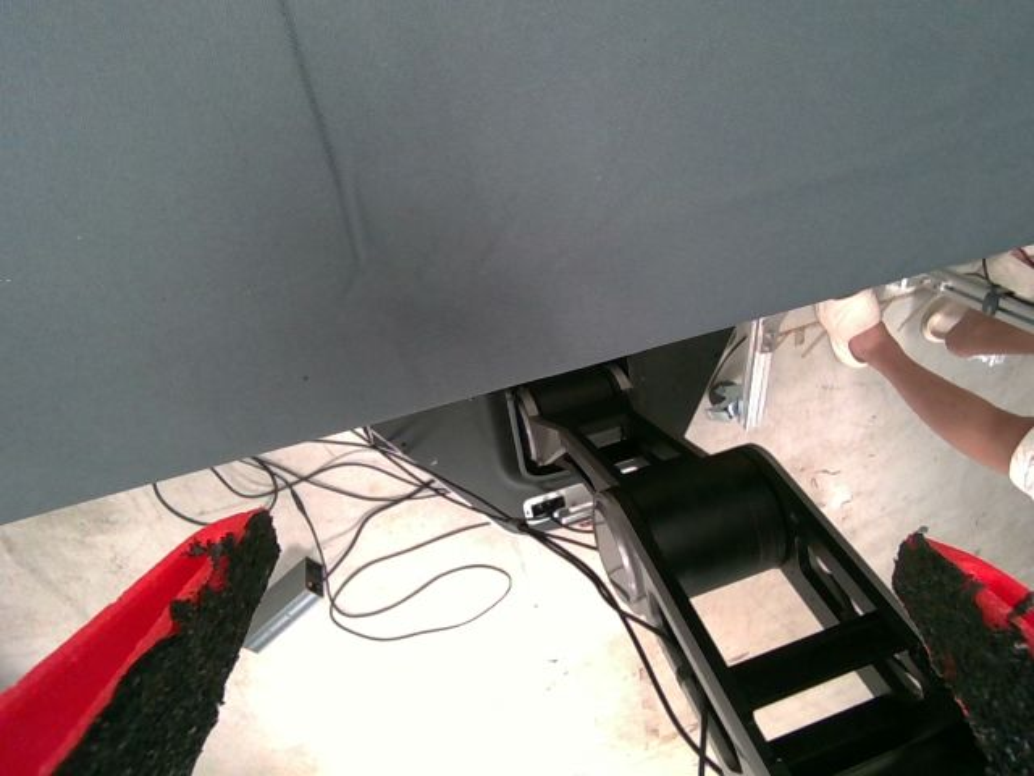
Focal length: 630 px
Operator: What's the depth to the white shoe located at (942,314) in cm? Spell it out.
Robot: One hundred forty-six centimetres
